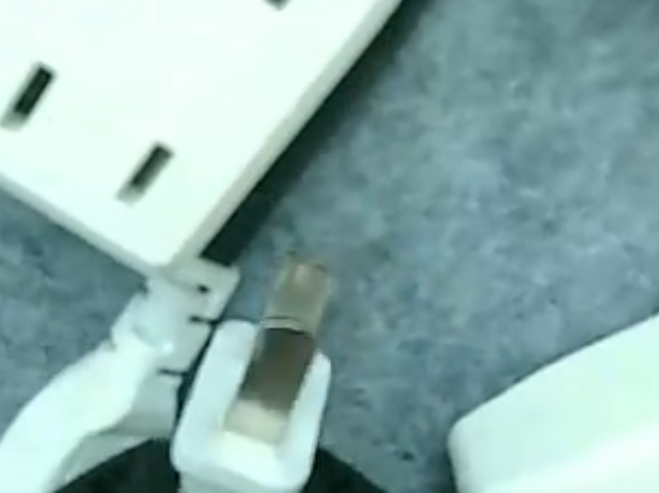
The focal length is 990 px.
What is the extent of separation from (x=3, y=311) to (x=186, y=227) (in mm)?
37

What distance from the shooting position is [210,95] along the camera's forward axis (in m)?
0.08

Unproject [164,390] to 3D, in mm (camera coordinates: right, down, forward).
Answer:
(-18, 16, 108)

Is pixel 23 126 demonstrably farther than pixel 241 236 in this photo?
No

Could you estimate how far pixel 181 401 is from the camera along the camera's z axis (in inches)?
4.31

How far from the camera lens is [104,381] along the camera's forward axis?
10.7 cm

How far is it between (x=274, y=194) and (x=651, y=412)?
4.5cm

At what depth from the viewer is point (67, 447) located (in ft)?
0.35

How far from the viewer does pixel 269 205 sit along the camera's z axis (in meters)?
0.11

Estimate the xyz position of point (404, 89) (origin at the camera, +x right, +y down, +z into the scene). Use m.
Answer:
(0.008, -0.016, 0.105)

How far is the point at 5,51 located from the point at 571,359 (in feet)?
0.23

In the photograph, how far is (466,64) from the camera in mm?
104

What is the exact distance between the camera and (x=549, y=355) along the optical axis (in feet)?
0.39

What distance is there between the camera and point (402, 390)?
12.1cm

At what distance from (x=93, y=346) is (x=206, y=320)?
0.02m

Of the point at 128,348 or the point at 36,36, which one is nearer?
the point at 36,36
